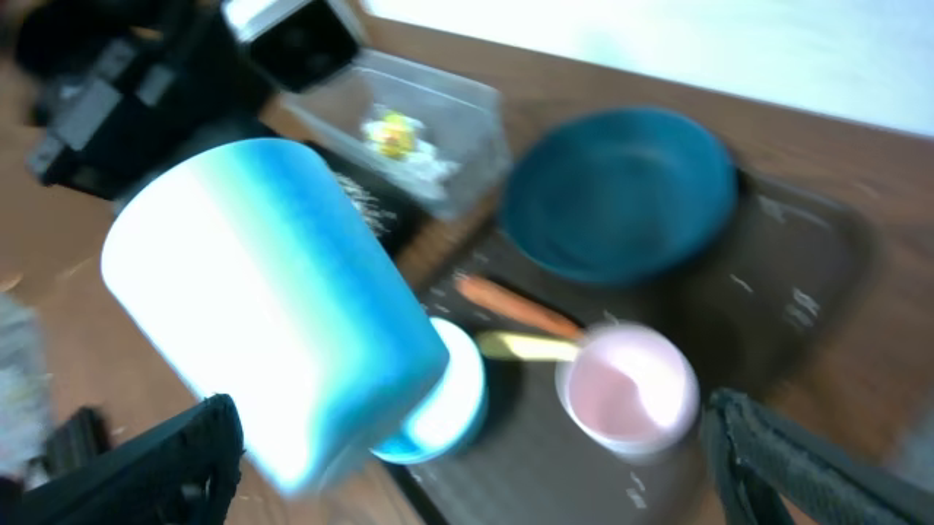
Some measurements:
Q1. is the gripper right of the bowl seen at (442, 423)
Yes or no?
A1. yes

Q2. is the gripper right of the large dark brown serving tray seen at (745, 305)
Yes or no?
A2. no

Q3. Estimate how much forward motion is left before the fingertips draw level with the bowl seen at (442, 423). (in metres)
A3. 0.217 metres

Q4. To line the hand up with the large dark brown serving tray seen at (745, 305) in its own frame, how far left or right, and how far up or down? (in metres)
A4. right by 0.222 metres / down by 0.116 metres

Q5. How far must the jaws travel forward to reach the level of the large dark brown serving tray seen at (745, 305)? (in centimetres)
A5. 25.4 centimetres

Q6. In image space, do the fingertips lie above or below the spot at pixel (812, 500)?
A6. above

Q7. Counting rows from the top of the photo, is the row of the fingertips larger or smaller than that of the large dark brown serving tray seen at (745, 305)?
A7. larger

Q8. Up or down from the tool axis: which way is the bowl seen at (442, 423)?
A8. down

